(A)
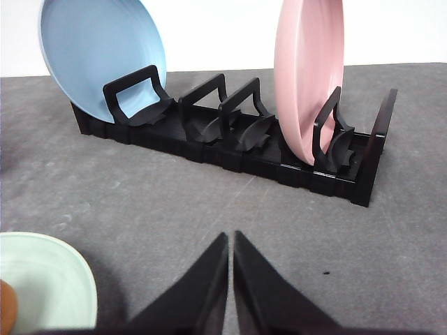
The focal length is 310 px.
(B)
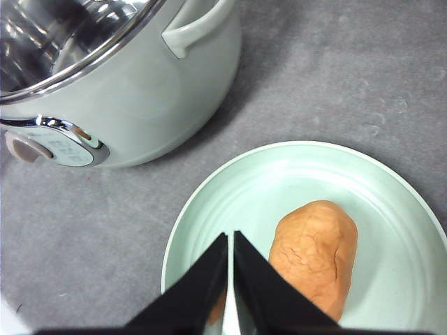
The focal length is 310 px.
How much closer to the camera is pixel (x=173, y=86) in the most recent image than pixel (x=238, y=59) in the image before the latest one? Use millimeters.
448mm.
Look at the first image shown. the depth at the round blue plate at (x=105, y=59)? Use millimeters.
456mm.
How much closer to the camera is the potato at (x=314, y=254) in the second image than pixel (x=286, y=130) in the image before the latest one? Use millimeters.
98mm.
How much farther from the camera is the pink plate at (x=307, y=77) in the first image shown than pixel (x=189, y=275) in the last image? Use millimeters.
275mm.
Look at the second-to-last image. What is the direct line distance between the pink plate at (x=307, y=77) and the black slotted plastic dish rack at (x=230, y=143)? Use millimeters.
116mm.
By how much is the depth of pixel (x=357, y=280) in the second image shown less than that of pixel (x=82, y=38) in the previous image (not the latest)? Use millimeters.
202mm.
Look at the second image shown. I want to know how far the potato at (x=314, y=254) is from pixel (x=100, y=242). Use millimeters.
217mm.
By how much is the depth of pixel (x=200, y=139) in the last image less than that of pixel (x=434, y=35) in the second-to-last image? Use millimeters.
326mm.
